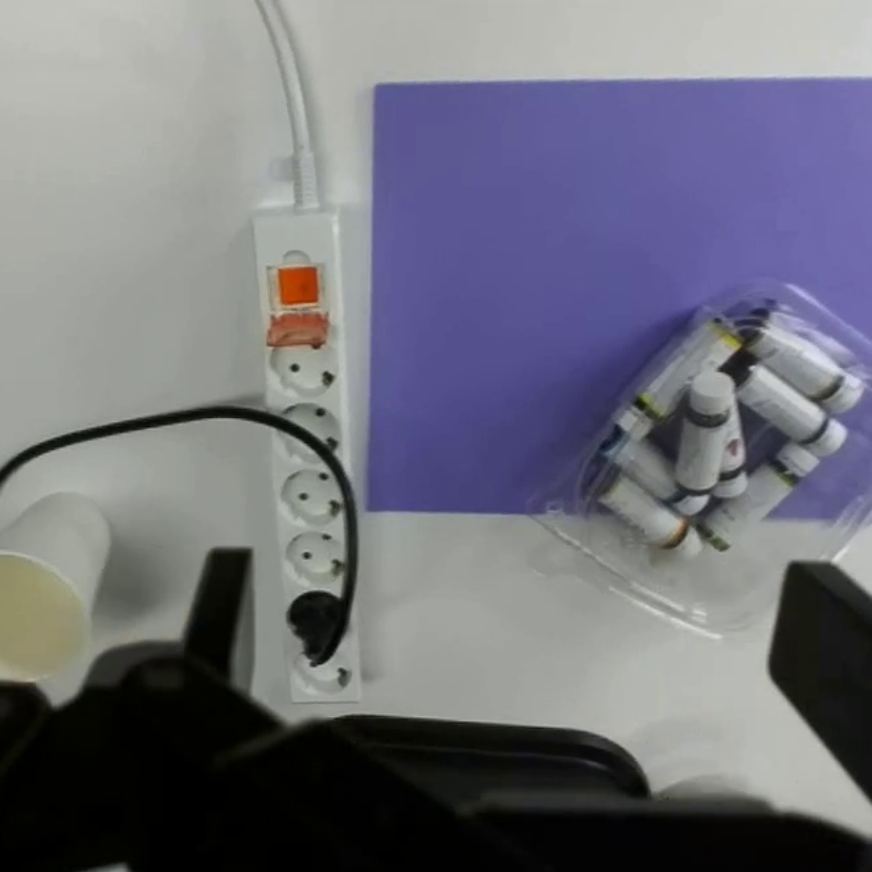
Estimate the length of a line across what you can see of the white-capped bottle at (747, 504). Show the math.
True size ~ 8.0 cm
Endpoints: (706, 542), (807, 451)
Size in the image = sqrt((807 - 706)**2 + (542 - 451)**2) = 136 px
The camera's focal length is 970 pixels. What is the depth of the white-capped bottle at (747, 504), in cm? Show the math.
Distance from the camera = focal length * true size / size in the image = 970 * 8.0 / 136 = 57.1 cm
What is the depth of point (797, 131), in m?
0.527
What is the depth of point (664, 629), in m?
0.662
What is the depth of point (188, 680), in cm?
11.5
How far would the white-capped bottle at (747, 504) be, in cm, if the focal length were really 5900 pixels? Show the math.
Distance from the camera = focal length * true size / size in the image = 5900 * 8.0 / 136 = 347.1 cm
